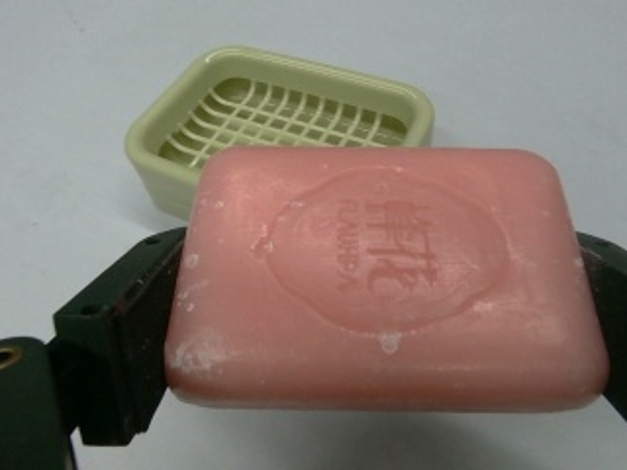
the soap bar_width - 2.0 in
camera-nearest of the soap bar and the soap dish - the soap bar
the soap bar end-to-end length - 2.9 in
